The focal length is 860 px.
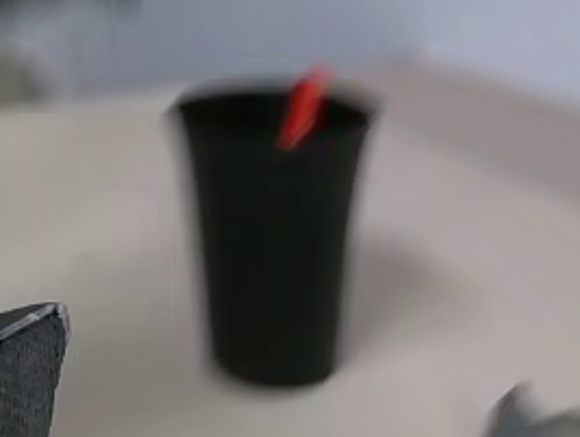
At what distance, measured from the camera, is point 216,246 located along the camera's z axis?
315 millimetres

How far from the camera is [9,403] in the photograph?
8.0cm

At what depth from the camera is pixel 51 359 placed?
95mm

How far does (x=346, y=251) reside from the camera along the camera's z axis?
0.332m

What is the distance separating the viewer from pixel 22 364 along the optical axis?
0.085 metres

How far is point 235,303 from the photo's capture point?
0.323 metres

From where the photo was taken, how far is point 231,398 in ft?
1.127
